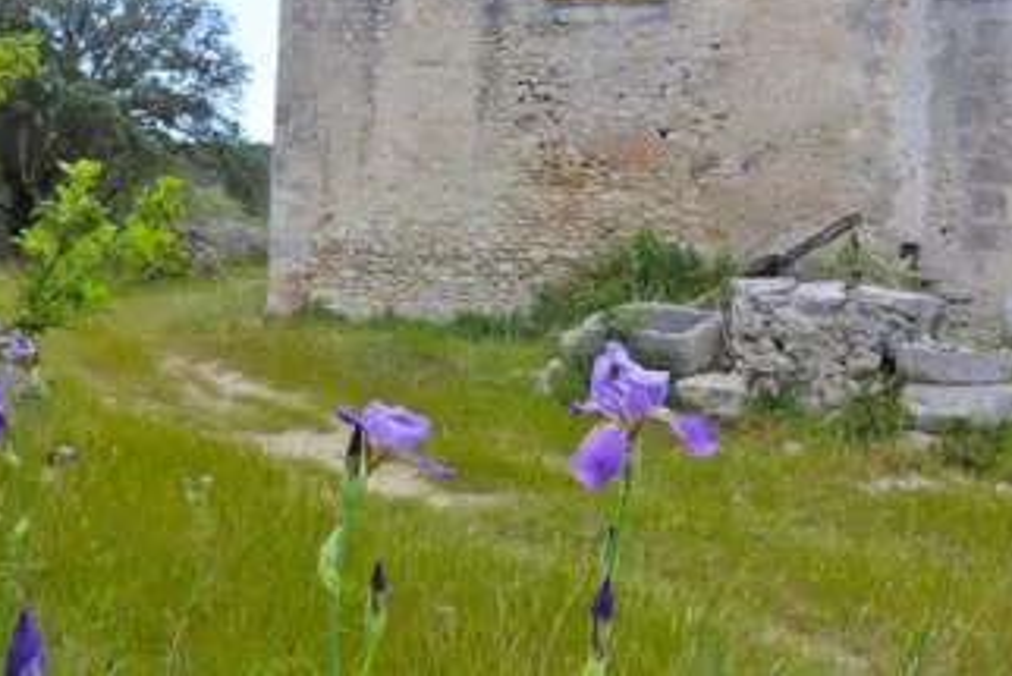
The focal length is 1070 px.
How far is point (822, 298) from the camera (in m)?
7.289
